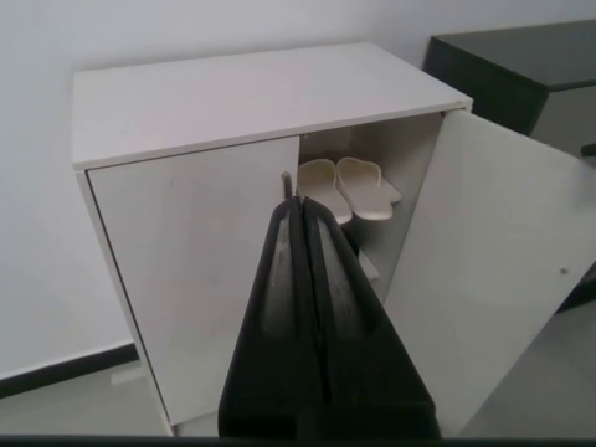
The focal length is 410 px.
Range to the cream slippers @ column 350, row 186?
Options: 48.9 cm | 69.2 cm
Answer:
69.2 cm
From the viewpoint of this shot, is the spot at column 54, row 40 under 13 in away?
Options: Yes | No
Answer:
No
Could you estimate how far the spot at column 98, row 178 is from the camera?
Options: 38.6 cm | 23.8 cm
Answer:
38.6 cm
